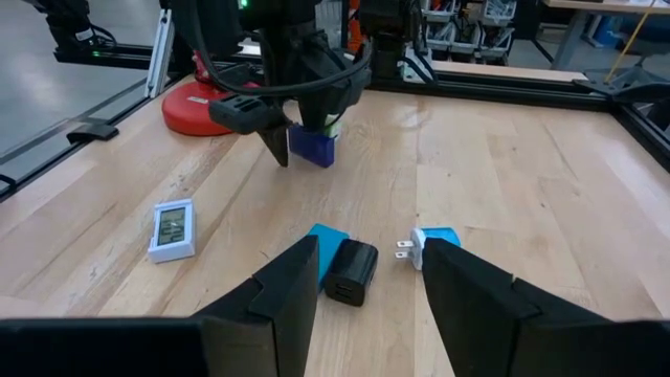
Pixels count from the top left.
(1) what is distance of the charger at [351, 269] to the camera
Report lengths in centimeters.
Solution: The charger at [351, 269] lies at roughly 25.2 cm from the camera.
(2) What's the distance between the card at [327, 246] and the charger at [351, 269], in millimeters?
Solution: Straight-line distance, the card at [327, 246] to the charger at [351, 269]: 40 mm.
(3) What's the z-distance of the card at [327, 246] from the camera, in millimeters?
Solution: In this image, the depth of the card at [327, 246] is roughly 285 mm.
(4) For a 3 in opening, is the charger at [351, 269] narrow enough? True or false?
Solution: true
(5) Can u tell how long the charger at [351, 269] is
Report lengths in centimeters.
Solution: Based on the photo, the length of the charger at [351, 269] is estimated at 4.7 cm.
